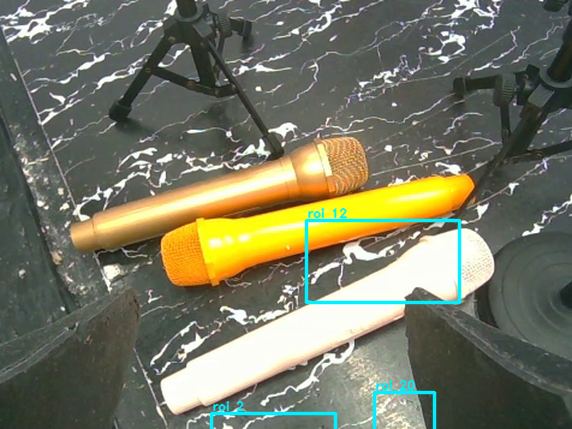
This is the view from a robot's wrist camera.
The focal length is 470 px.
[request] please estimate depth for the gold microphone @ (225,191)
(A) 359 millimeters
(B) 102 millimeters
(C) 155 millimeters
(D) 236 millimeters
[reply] (A)
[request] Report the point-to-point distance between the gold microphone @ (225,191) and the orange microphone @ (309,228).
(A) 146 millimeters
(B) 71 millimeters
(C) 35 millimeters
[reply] (B)
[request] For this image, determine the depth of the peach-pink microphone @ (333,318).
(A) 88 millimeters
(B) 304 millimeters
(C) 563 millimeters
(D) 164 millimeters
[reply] (B)
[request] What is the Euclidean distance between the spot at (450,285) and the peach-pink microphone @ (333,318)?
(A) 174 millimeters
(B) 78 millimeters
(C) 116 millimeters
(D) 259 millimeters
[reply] (B)
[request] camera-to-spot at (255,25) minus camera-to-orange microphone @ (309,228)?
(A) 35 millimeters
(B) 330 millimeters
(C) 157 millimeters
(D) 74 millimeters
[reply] (C)
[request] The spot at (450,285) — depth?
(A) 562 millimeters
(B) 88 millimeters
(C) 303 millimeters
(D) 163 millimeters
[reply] (C)
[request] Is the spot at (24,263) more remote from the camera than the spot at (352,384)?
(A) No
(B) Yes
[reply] (B)
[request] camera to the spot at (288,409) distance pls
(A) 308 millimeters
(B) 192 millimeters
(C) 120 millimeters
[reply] (A)
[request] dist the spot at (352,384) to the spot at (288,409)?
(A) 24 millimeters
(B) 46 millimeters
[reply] (B)
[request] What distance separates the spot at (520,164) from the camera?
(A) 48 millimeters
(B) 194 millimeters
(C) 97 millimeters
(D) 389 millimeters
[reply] (D)
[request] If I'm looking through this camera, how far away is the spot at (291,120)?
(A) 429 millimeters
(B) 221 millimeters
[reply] (A)
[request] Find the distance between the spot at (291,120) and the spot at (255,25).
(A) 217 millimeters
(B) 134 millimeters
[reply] (B)
